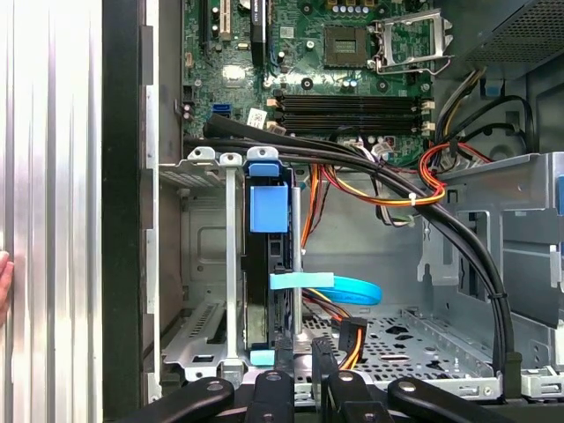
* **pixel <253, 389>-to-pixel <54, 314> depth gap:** 23.5 cm
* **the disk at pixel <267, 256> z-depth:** 20.0 cm
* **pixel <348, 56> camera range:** 34.0 cm
